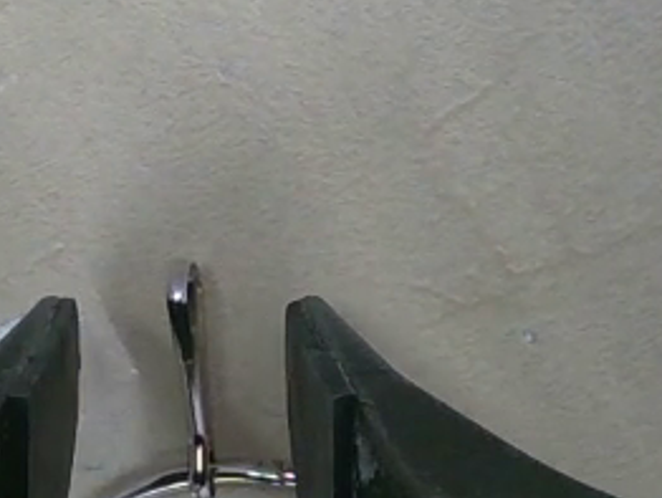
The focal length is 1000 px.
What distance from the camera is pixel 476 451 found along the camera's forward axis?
9.1cm

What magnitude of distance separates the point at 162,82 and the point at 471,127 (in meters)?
0.048

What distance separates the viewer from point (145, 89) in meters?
0.156

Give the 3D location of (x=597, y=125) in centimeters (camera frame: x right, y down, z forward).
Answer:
(3.8, -1.8, 15.0)

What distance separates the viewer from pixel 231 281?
0.159 metres

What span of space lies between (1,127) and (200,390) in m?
0.055

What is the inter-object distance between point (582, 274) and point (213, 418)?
0.202ft

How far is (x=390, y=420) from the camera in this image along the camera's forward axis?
0.097 m

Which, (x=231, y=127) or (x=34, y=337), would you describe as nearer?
(x=34, y=337)

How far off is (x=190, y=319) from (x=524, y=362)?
5.2cm

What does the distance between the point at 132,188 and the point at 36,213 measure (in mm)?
17

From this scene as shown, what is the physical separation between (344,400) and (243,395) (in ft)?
0.202

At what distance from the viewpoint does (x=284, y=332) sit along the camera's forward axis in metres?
0.159

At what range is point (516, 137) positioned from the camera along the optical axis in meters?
0.151

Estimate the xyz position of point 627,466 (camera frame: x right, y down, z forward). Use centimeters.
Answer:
(4.4, 3.2, 15.7)

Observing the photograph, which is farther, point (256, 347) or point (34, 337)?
point (256, 347)

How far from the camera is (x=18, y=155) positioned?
16.0 cm

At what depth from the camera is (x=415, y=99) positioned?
0.152 meters

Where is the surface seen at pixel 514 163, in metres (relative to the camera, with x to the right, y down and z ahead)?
(0.027, -0.013, 0.152)

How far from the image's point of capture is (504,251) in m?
0.154

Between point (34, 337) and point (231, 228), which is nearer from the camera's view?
point (34, 337)
